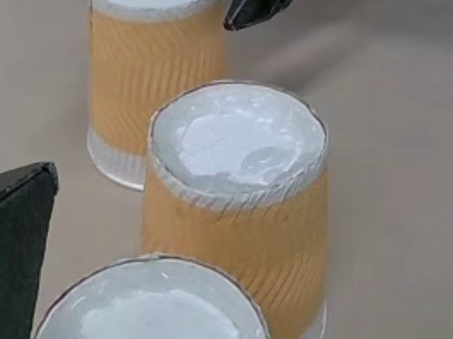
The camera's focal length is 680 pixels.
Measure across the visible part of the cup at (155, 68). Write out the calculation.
Physical size ≈ 5.9 cm
Endpoints: (92, 68), (228, 70)
Size in the image = √((228 - 92)² + (70 - 68)²) = 136 px
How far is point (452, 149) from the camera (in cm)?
31.6
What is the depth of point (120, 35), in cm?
26.6
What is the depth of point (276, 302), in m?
0.204
